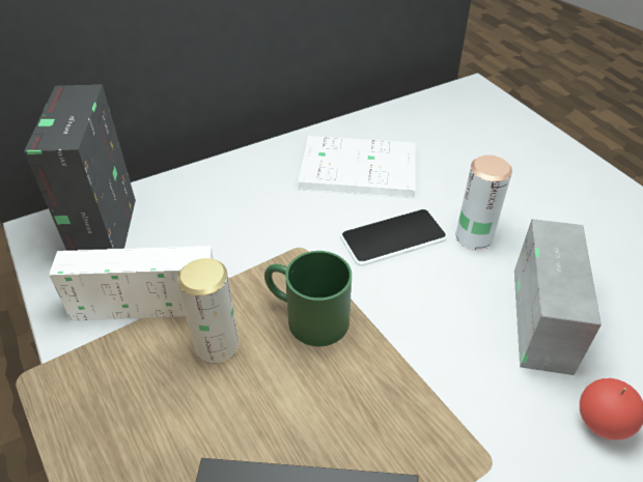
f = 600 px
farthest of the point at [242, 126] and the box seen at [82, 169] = point at [242, 126]
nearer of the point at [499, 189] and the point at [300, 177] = point at [499, 189]
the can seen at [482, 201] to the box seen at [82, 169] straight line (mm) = 496
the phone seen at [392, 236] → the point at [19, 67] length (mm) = 567
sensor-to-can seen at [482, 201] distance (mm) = 782
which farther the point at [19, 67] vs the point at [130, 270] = point at [19, 67]
